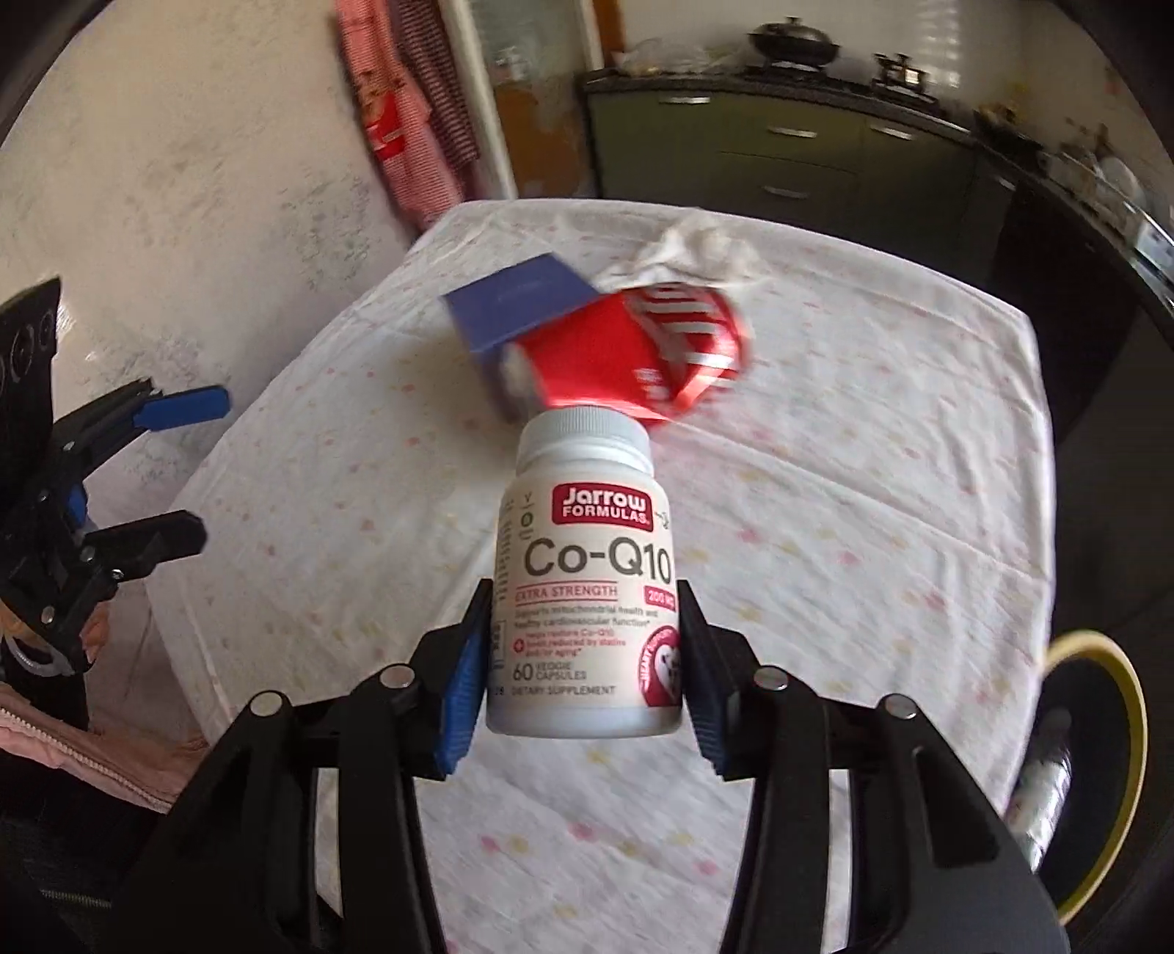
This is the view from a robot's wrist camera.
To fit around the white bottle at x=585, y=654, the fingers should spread 4.4 centimeters.
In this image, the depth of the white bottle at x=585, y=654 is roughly 8.9 centimeters.
